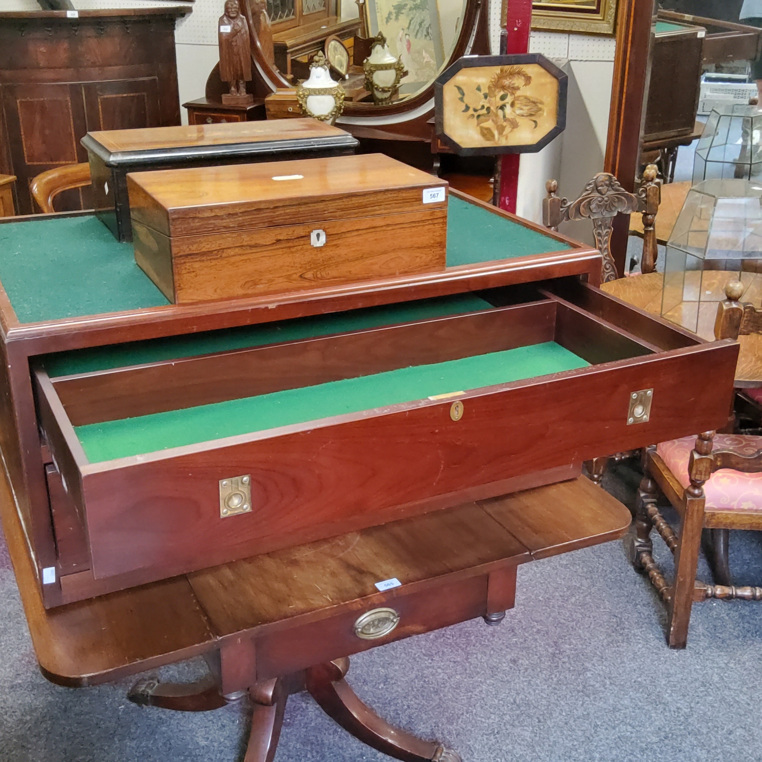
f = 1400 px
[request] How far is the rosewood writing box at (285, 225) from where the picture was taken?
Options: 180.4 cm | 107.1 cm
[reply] 180.4 cm
